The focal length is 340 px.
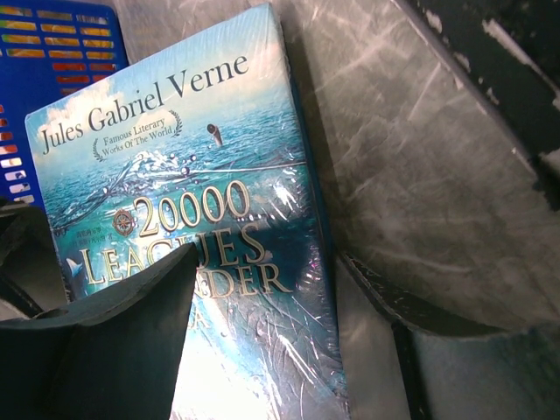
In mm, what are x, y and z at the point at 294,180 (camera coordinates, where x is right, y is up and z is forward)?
(6, 12, 128)

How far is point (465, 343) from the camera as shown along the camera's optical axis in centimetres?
4.4

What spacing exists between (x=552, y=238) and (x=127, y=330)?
0.10m

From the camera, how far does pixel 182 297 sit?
0.12 metres

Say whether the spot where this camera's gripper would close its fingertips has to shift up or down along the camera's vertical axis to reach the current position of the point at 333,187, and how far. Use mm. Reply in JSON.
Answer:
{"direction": "up", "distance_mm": 28}

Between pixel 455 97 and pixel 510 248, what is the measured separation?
0.04 metres

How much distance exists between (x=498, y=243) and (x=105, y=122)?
0.16 meters

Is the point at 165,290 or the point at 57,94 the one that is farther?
the point at 57,94

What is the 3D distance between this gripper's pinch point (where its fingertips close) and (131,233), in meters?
0.07

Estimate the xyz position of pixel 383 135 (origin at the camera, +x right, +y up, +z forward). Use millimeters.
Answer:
(34, 25, 111)

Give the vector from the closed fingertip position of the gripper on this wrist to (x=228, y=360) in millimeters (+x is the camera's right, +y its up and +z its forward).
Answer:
(-17, -49, 6)

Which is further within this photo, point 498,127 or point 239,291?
point 239,291

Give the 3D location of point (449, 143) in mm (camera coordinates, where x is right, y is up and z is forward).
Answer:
(46, 19, 91)

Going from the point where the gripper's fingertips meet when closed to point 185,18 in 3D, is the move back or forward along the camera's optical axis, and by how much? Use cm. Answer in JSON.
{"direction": "forward", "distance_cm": 9.3}

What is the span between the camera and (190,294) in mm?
133

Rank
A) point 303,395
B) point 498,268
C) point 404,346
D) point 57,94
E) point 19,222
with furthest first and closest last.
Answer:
point 57,94
point 19,222
point 303,395
point 498,268
point 404,346

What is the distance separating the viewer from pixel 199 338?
159 millimetres

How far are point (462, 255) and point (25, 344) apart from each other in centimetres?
10.0

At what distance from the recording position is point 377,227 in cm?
12.4

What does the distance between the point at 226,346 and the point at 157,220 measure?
64mm

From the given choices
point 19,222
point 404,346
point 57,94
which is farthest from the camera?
point 57,94

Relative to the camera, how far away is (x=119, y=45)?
0.48m

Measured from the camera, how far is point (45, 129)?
0.17m

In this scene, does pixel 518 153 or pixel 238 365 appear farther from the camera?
pixel 238 365

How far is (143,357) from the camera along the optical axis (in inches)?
3.49

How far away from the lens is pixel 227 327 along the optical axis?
0.15m

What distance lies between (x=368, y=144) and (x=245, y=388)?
11.8 centimetres
